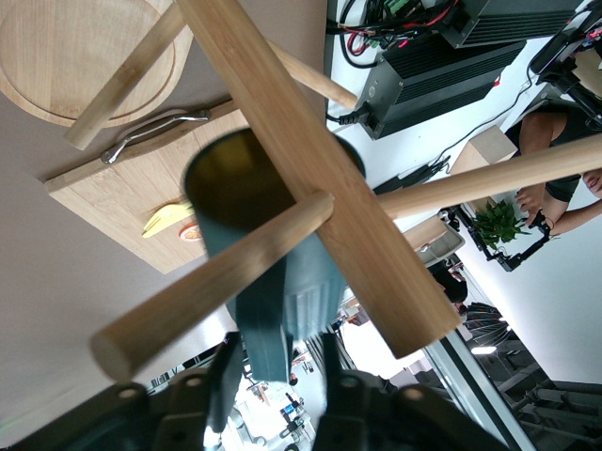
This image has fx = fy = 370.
> How far forward of the tool tip is the cutting board seen at (63, 47), along the tool axis?
(a) 11 cm (b) 7 cm (c) 24 cm (d) 16 cm
(a)
> Gripper needs to face the cutting board seen at (63, 47). What's the shift across and up/down?
(a) 16 cm left; 18 cm down (b) 16 cm left; 18 cm up (c) 16 cm right; 18 cm up (d) 16 cm right; 18 cm down
(b)
